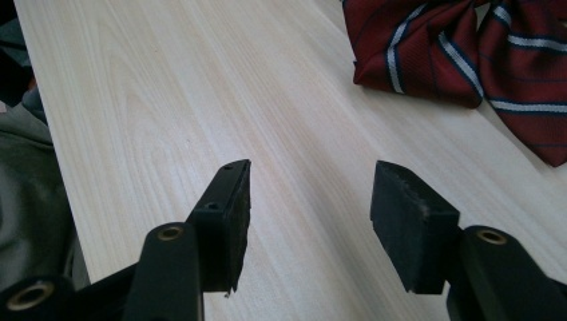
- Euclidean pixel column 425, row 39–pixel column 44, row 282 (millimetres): 167
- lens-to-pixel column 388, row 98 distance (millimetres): 169
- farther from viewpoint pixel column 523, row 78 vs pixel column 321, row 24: pixel column 321, row 24
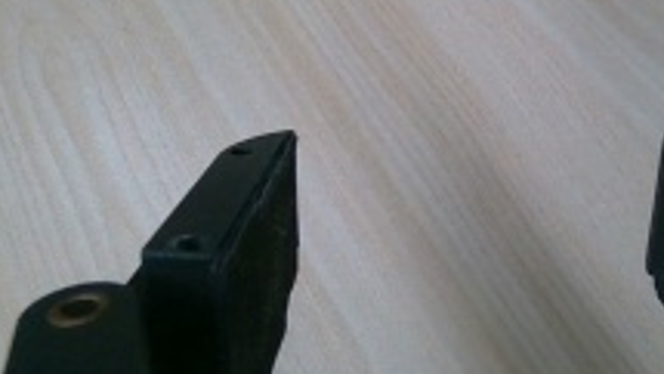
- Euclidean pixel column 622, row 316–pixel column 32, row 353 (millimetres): 122
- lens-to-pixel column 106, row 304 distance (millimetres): 72
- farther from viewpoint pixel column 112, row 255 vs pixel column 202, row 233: pixel column 112, row 255
